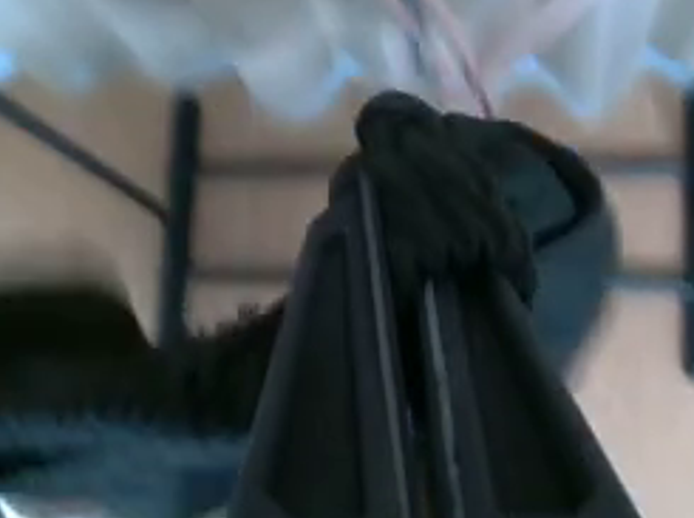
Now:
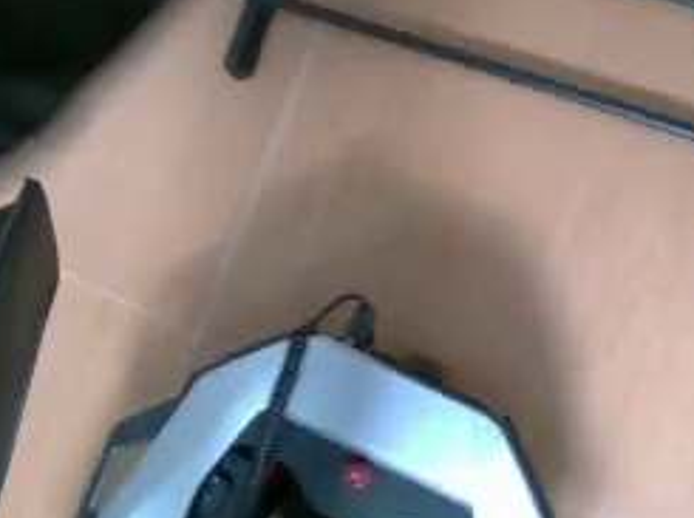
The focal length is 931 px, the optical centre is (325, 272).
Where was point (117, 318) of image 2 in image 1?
out of view
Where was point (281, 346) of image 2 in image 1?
out of view
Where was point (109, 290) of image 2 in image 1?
out of view
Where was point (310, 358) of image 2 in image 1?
out of view
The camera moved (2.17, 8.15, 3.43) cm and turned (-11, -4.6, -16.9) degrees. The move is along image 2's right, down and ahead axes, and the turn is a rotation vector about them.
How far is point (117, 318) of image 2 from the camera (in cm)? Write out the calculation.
Same point in image 1: out of view, so can't triangulate
Depth by eye ≈ 143.4 cm
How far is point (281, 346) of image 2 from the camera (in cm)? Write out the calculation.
Same point in image 1: out of view, so can't triangulate
Depth by eye ≈ 107.5 cm
